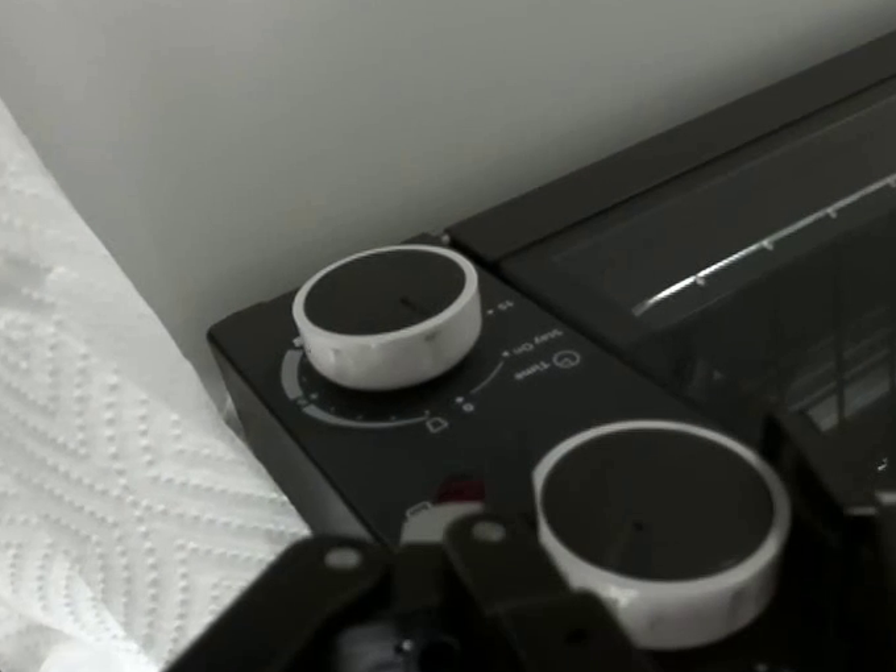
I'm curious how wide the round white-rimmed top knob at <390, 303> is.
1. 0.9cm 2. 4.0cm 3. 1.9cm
2
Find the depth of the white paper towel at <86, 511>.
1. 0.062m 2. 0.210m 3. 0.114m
2
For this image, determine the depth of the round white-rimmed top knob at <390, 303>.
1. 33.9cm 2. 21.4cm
2
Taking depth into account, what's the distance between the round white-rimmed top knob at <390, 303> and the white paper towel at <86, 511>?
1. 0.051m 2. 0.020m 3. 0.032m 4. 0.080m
4
